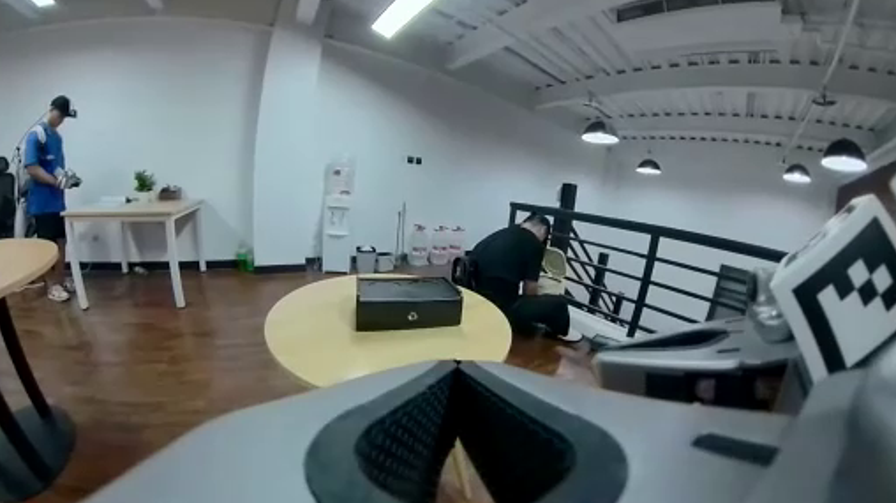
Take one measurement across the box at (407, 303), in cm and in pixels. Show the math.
True size ≈ 22.9 cm
Endpoints: (357, 303), (461, 303)
Apparent size = 461 - 357 = 104 px
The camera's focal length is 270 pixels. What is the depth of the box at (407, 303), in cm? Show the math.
Depth = focal length × true size / apparent size = 270 × 22.9 / 104 = 59.5 cm
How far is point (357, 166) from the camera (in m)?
2.95
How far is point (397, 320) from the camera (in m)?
0.56
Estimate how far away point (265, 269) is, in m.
2.42
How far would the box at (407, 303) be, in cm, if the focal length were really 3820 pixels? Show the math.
Depth = focal length × true size / apparent size = 3820 × 22.9 / 104 = 841.1 cm
